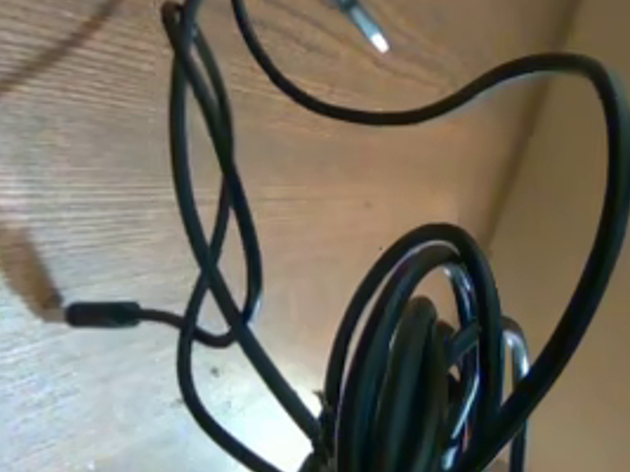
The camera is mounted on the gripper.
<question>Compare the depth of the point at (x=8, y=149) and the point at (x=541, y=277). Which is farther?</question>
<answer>the point at (x=541, y=277)</answer>
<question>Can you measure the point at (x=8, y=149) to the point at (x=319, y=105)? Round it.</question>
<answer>approx. 16 cm</answer>
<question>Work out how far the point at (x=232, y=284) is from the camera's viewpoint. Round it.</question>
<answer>approx. 34 cm</answer>
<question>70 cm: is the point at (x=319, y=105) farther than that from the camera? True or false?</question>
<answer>false</answer>
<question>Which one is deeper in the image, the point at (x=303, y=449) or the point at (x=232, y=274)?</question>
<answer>the point at (x=303, y=449)</answer>
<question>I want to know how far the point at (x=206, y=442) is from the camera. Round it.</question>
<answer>approx. 38 cm</answer>
